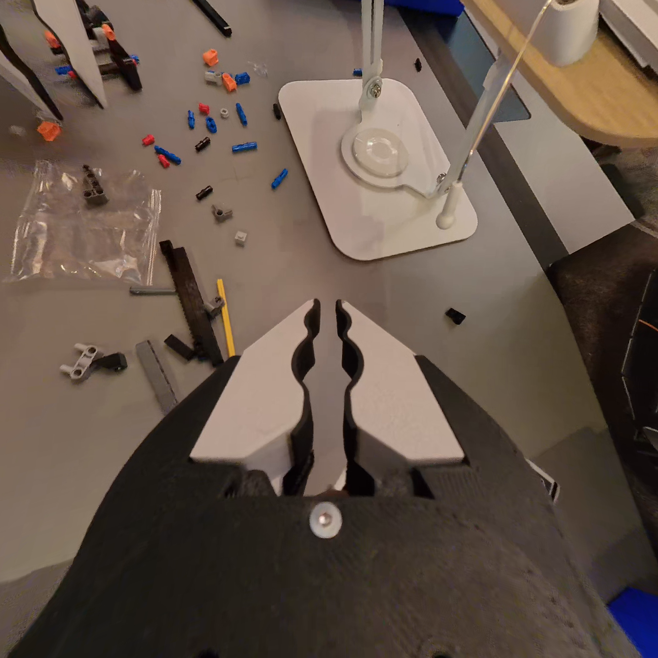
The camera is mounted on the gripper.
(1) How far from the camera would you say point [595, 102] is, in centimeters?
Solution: 11.8 centimeters
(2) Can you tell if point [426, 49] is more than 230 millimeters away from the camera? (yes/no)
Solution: yes
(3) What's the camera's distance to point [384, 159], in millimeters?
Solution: 288 millimeters
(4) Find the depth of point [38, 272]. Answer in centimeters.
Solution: 20.1 centimeters
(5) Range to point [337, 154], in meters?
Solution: 0.288 meters
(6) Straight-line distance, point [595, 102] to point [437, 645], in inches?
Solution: 7.5 inches
